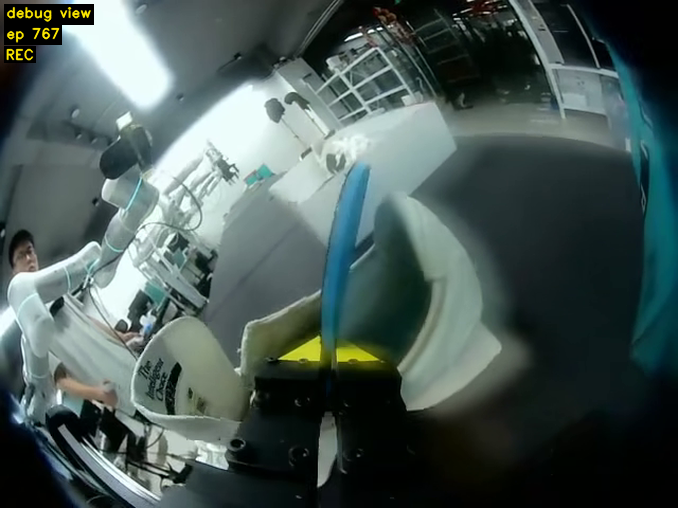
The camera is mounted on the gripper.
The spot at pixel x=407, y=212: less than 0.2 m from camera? yes
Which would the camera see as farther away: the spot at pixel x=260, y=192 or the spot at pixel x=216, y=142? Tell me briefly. I'd go with the spot at pixel x=216, y=142.
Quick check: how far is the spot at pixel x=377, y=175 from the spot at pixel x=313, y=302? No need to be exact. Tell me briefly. I get 0.2 m.
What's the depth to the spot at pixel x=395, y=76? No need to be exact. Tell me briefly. I'd say 2.4 m.
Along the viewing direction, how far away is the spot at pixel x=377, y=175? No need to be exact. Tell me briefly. It's roughly 0.3 m from the lens.
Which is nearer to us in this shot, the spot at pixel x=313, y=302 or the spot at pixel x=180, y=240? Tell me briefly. That's the spot at pixel x=313, y=302.
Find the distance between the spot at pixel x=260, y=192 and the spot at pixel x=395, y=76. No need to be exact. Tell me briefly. They're about 2.7 m apart.
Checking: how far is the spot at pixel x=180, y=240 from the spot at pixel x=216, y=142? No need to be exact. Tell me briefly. 2.0 m
